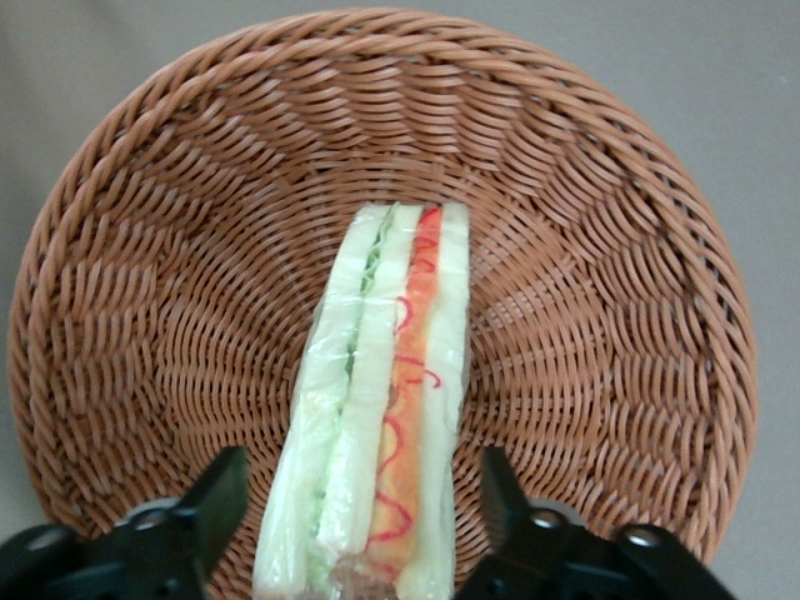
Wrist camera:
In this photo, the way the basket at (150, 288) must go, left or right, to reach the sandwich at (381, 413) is right.
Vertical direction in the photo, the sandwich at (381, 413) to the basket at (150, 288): up.
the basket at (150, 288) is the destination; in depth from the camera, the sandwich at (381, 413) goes farther
